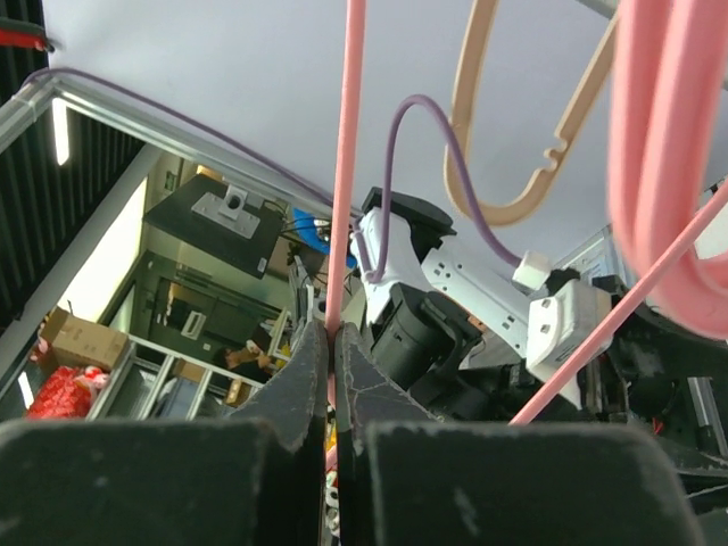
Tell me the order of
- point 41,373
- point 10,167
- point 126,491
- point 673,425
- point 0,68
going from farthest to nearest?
point 41,373 → point 10,167 → point 0,68 → point 673,425 → point 126,491

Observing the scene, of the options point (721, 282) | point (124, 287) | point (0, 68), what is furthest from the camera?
point (124, 287)

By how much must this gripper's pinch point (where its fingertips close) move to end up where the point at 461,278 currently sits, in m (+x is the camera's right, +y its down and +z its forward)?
(0.125, -0.011, 0.447)

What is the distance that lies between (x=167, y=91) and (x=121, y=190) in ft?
13.586

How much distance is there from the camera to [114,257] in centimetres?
427.3

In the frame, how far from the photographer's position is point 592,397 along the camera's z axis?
0.317 meters

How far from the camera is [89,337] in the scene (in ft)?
11.466

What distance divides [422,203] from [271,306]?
4.225 m

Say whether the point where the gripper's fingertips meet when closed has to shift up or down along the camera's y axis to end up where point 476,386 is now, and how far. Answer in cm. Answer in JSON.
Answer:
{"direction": "down", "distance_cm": 6.9}

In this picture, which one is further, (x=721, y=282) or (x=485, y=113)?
(x=485, y=113)

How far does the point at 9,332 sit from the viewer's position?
148.72 inches

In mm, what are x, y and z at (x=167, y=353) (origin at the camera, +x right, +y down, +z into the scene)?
(-1540, 630, 3772)

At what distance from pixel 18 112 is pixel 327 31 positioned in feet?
1.592

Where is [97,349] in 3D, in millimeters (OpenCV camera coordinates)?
(-1952, 562, 3482)

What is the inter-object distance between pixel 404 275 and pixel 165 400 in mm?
3643

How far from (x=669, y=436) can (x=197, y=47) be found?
787 millimetres

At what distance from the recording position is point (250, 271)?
2.668 ft

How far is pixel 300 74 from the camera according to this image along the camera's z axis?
71.2 centimetres

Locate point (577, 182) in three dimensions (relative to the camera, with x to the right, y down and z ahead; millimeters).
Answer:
(327, -139, 773)

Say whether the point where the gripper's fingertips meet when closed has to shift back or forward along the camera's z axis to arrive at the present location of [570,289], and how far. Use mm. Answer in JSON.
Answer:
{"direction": "forward", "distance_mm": 144}

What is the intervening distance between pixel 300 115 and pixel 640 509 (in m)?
0.791

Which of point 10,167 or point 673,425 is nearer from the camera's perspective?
point 673,425

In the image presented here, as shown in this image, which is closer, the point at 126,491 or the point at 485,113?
the point at 126,491

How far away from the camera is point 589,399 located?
12.44 inches

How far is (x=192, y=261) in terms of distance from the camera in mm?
4436

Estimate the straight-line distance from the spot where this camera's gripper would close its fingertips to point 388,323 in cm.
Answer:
28.7

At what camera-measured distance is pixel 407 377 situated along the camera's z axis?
0.406m
